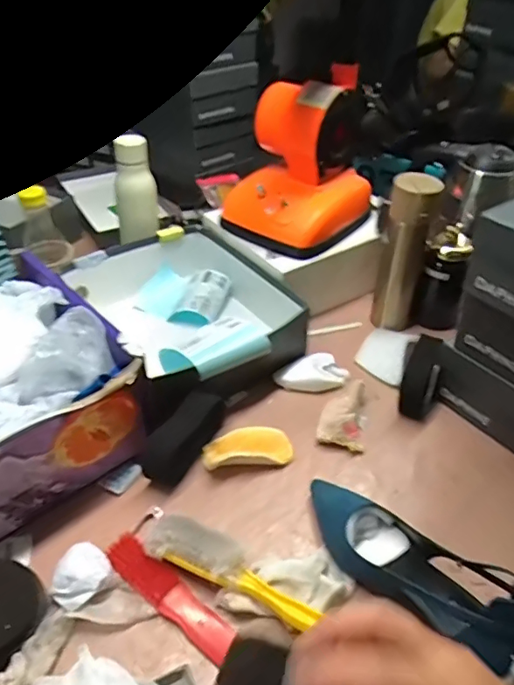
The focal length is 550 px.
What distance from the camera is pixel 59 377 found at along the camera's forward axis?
64.7 cm

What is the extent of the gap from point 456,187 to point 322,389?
41.5cm

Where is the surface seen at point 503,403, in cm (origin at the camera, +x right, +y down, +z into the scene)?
(29.6, 7.3, 65.9)

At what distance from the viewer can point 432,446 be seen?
27.00 inches

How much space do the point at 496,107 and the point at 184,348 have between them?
31.69 inches

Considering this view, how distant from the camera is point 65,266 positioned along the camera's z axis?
0.837 metres

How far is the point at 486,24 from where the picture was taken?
3.697 ft

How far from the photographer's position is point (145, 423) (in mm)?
637

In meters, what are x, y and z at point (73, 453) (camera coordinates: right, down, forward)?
(-0.195, 0.118, 0.582)

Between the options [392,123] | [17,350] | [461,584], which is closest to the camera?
[461,584]

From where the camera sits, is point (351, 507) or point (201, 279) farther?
point (201, 279)

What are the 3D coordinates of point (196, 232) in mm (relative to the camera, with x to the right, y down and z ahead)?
(-102, -185, 923)

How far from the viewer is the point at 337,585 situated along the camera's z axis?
0.528 metres

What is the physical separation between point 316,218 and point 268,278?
0.117 metres

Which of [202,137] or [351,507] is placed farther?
[202,137]

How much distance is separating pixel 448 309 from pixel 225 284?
1.133 ft

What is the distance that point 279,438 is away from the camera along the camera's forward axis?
0.677 metres

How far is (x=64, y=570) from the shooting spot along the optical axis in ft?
1.756

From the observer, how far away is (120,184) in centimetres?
88.7

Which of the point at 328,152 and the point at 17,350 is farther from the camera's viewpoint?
the point at 328,152

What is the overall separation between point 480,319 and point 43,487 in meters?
0.513

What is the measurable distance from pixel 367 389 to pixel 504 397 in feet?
0.576

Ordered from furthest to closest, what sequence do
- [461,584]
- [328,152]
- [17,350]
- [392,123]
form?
[392,123] → [328,152] → [17,350] → [461,584]
